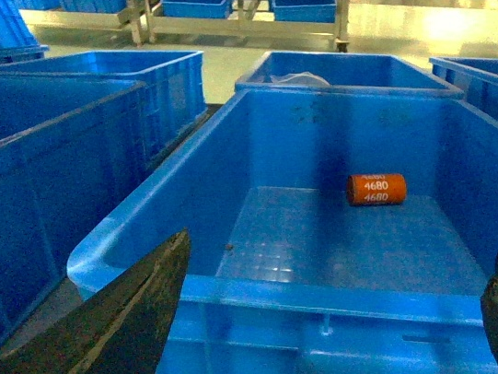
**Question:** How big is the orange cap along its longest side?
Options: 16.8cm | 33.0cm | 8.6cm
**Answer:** 8.6cm

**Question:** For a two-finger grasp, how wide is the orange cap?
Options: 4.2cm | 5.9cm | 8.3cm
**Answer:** 4.2cm

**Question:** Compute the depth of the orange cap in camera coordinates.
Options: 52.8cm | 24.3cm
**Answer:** 52.8cm

